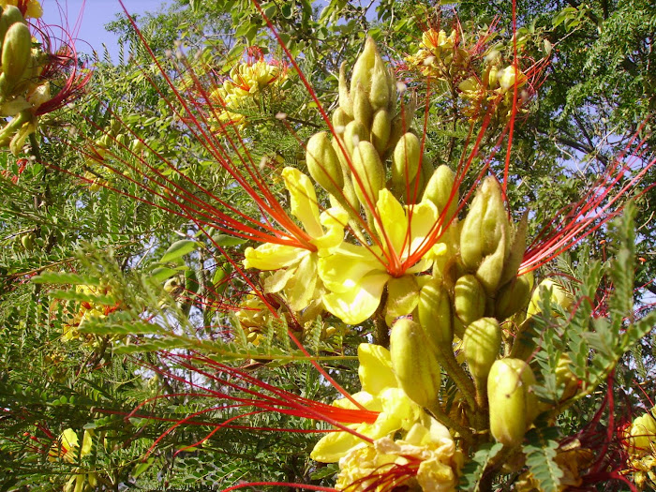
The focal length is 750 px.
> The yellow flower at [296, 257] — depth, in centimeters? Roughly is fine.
22 centimeters
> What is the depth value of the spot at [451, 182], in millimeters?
202 millimeters
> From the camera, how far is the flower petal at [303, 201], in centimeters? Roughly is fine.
22 centimeters
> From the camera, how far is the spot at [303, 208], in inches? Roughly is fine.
9 inches
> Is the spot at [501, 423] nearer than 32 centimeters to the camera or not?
yep
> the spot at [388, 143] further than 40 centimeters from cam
nope
